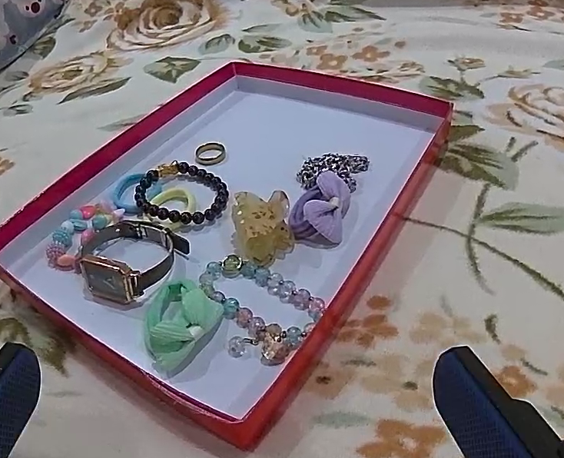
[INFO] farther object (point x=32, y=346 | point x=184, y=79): Point x=184, y=79.
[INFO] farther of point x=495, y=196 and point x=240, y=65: Point x=240, y=65.
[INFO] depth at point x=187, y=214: 29.2 cm.
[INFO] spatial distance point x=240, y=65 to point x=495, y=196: 26.1 cm.
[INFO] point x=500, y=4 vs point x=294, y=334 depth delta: 28.7 cm.
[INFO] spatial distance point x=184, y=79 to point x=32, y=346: 37.1 cm.
